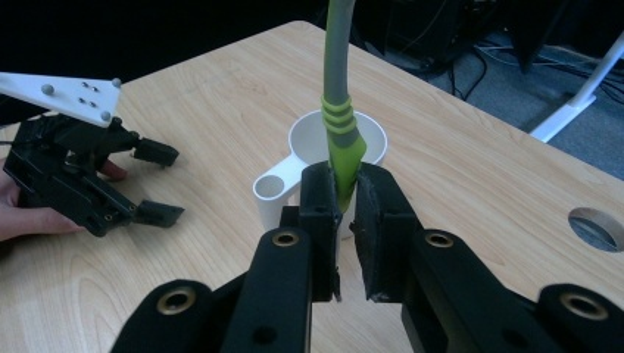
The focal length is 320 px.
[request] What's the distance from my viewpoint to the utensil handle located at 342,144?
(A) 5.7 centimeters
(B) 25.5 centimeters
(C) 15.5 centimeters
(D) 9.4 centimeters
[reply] D
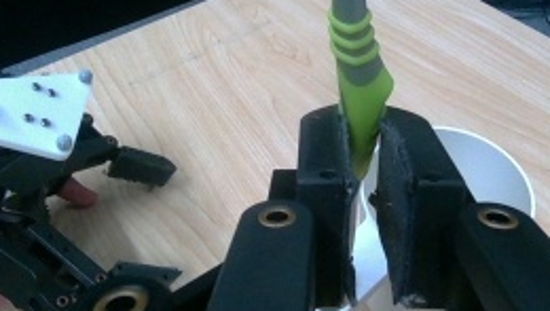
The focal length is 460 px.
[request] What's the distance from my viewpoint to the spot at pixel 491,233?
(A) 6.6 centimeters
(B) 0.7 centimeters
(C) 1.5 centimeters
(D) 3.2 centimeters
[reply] A
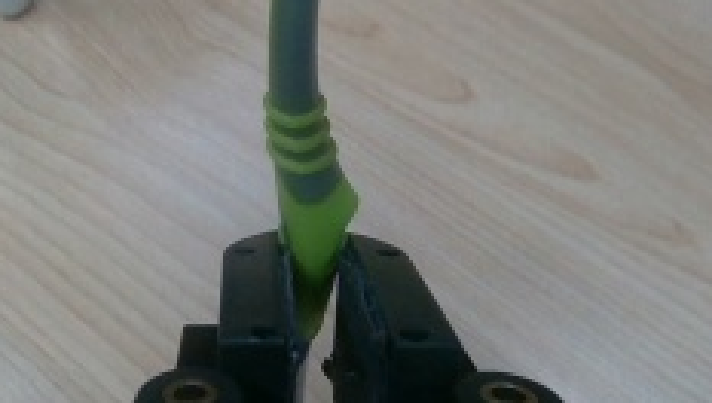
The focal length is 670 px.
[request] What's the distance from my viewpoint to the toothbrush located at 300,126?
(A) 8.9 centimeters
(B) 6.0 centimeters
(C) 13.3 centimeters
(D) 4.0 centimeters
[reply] A
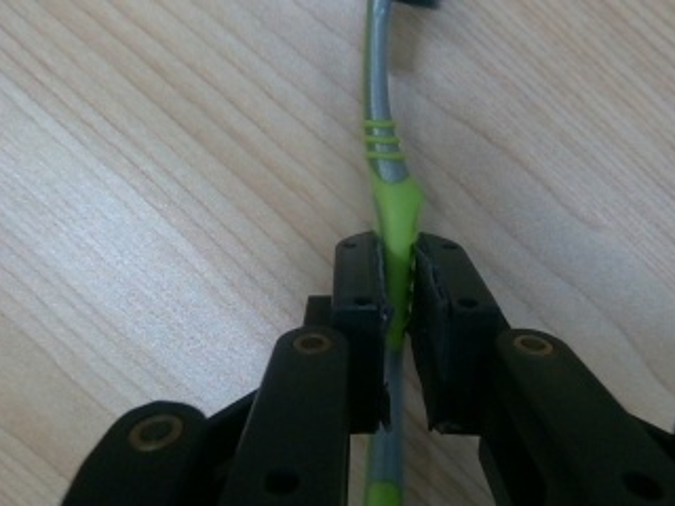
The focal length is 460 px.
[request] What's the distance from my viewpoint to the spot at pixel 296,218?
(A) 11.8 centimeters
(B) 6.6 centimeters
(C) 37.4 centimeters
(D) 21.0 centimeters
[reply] A
